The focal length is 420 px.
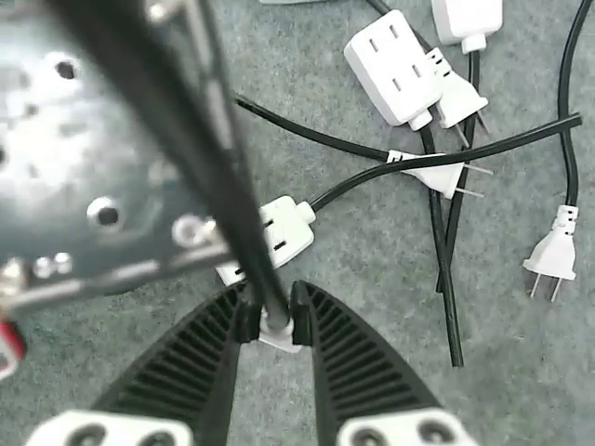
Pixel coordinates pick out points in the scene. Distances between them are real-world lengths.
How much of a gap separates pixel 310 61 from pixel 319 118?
0.030 meters

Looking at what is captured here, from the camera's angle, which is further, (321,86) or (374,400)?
(321,86)

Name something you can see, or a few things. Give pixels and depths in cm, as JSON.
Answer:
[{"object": "white outlet socket", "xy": [277, 235], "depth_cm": 20.6}, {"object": "plug", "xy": [276, 327], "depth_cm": 12.6}]

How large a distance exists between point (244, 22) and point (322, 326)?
0.173 m

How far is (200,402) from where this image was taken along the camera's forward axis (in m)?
0.084

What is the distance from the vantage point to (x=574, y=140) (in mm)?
237

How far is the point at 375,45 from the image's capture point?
204 millimetres

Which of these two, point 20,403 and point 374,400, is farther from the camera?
point 20,403

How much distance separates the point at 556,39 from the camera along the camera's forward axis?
23.5 centimetres

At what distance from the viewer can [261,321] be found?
0.121m

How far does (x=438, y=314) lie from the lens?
23.1 centimetres

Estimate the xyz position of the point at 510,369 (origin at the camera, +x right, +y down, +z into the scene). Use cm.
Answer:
(12.1, 8.4, 23.5)

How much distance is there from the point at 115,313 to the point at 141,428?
15.9 centimetres

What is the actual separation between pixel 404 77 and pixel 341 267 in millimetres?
101

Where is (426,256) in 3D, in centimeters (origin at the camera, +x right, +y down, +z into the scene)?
(7.2, 2.1, 23.0)

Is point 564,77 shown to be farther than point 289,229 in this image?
Yes

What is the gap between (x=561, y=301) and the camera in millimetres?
237

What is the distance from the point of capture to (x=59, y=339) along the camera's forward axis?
0.216 m
